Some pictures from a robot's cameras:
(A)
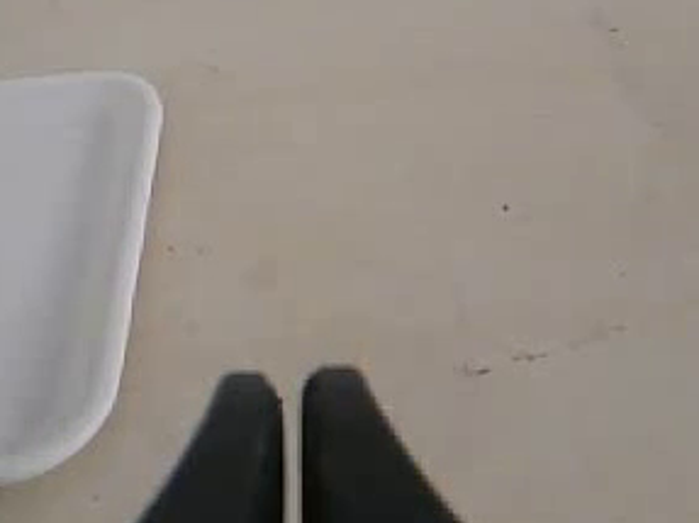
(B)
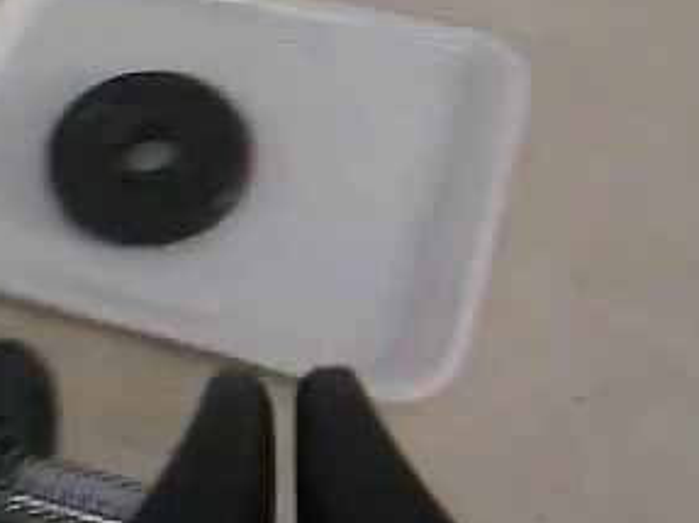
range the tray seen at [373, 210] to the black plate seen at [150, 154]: 10.5 centimetres
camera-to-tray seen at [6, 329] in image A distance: 37.8 centimetres
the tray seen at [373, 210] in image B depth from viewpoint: 51.7 centimetres
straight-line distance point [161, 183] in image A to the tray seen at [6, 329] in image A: 7.9 centimetres
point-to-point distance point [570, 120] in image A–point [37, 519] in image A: 22.5 centimetres
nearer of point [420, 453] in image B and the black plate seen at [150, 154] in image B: point [420, 453] in image B
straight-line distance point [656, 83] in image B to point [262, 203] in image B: 18.7 centimetres
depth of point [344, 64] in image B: 55.9 centimetres
